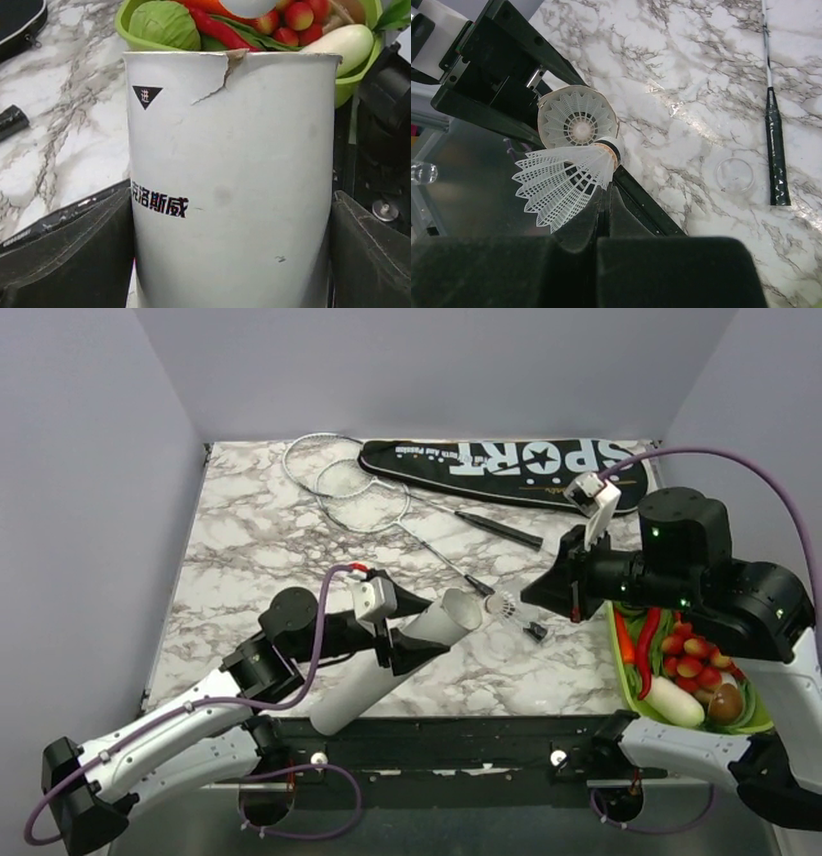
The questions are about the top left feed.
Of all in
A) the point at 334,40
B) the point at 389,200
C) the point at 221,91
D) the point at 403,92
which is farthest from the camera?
the point at 334,40

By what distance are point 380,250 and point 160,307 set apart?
0.214 ft

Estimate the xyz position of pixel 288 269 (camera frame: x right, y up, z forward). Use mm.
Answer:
(23, -31, 115)

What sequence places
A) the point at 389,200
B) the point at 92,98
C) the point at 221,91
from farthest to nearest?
the point at 92,98 → the point at 389,200 → the point at 221,91

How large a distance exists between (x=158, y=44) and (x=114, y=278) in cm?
46.1

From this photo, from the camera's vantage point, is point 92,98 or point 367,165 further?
point 92,98

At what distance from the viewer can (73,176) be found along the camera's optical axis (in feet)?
1.693

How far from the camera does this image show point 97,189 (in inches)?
19.82

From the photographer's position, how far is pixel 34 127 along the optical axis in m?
0.568

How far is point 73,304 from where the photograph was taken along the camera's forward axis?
0.311 ft

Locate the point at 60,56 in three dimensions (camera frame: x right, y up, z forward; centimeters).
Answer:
(-21.5, 14.5, 66.2)

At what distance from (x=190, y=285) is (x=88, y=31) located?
0.659 metres

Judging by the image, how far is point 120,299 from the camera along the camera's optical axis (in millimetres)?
128

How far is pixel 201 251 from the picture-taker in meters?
0.113

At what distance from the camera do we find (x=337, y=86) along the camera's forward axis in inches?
19.95

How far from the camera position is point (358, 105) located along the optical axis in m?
0.572

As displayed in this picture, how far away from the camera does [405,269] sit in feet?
0.261

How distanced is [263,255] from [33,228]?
1.271ft

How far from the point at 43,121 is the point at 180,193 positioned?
0.505 m

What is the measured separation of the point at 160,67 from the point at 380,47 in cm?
52.1

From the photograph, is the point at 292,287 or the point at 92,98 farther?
the point at 92,98

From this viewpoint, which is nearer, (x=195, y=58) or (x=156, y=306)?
(x=195, y=58)

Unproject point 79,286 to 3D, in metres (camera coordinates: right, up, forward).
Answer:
(-0.028, -0.029, 0.099)
